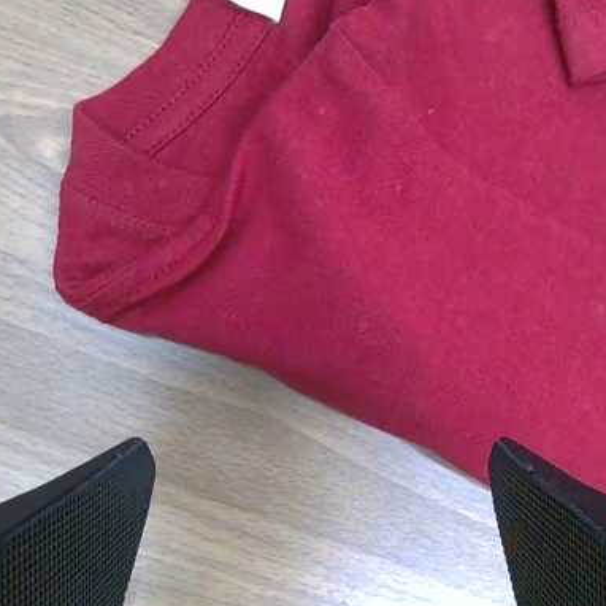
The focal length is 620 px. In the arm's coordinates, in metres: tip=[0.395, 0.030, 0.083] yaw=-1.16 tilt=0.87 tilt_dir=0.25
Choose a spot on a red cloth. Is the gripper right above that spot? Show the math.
Red cloth: at (535, 216)
Where the gripper would land: (288, 426)
Gap right in the picture ≈ 0.081 m
Gap up in the picture ≈ 0.071 m
Picture right, in the arm's axes = (cos(yaw), sin(yaw)) = (cos(-1.16), sin(-1.16)) = (0.399, -0.917)
Picture up, in the arm's axes = (-sin(yaw), cos(yaw)) = (0.917, 0.399)
Move = gap right · picture right + gap up · picture up = 0.081 · (0.399, -0.917) + 0.071 · (0.917, 0.399) = (0.097, -0.046) m
New position = tip + move = (0.395, 0.030) + (0.097, -0.046) = (0.492, -0.016) m
Distance to move = √(0.097² + (-0.046)²) = 0.107 m
Lined up (within 0.02 m)? 0.107 ≥ 0.02, so no
